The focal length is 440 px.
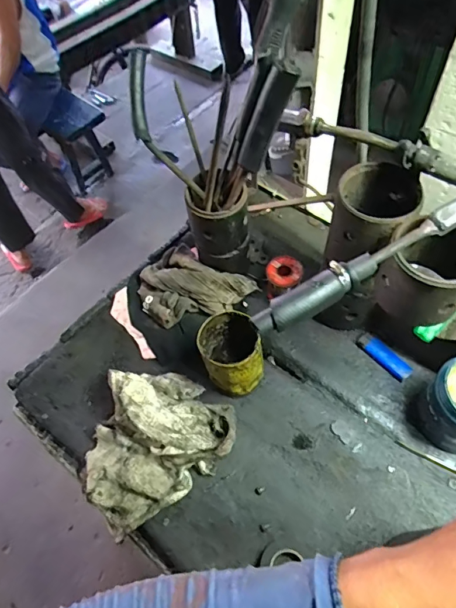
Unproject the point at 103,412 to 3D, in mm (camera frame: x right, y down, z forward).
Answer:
(-172, 150, 609)

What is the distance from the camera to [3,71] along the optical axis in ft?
6.39

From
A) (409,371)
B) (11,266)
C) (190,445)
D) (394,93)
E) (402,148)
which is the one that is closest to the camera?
(402,148)

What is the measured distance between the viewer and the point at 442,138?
0.69 metres

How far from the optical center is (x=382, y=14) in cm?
172.8

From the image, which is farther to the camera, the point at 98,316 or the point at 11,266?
the point at 11,266

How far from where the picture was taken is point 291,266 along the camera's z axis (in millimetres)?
648

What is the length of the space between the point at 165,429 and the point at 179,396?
6.4 cm

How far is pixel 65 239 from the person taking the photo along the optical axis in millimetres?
2261

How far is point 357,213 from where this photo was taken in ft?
1.51

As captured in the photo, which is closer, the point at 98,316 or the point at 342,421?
the point at 342,421

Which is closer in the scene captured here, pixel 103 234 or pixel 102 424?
pixel 102 424

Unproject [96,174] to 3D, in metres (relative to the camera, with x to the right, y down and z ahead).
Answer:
(-0.749, -0.739, 2.508)

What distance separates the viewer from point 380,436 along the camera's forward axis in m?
0.56

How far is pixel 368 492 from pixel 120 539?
317 millimetres

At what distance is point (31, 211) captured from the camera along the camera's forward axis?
7.843 ft

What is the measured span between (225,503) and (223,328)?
215 millimetres

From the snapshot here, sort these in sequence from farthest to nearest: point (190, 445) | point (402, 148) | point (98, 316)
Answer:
point (98, 316)
point (190, 445)
point (402, 148)

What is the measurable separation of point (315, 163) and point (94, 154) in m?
2.05

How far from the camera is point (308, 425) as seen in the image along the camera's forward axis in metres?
0.58

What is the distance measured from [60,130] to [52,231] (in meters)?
0.51

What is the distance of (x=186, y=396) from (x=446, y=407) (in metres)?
0.31

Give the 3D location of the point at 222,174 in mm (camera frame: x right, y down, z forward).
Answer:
(-7, -166, 562)
